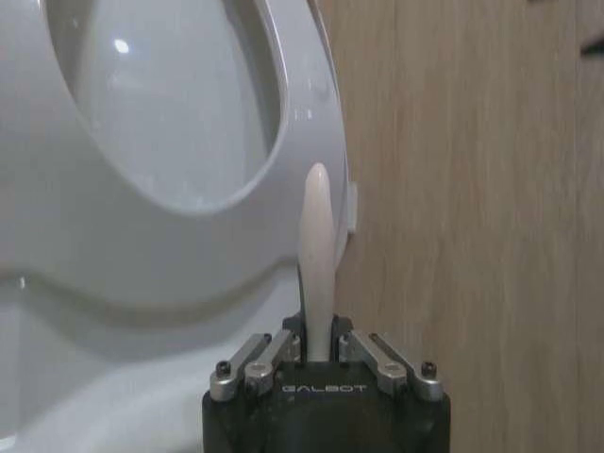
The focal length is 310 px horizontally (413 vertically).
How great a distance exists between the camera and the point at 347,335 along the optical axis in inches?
6.57

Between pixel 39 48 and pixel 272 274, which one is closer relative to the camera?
pixel 39 48

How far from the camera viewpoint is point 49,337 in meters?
0.232

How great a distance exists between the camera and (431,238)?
573 millimetres

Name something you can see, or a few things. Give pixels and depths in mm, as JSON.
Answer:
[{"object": "handle", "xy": [315, 245], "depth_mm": 169}]

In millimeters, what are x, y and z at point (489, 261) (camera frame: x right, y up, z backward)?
(307, -39, -494)

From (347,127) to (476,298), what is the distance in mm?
412

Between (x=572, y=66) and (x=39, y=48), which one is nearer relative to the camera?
(x=39, y=48)

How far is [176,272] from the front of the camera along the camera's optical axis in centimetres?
27.5

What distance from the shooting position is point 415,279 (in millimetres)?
593

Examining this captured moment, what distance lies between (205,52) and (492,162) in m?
0.456

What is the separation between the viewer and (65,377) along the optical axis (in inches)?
9.46

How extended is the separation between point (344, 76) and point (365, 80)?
7.0cm

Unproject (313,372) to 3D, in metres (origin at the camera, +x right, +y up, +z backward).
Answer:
(0.005, -0.045, -0.129)

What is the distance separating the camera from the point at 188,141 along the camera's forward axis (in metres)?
0.324

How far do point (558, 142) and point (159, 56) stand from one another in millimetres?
533

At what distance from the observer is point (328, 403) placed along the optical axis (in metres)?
0.112
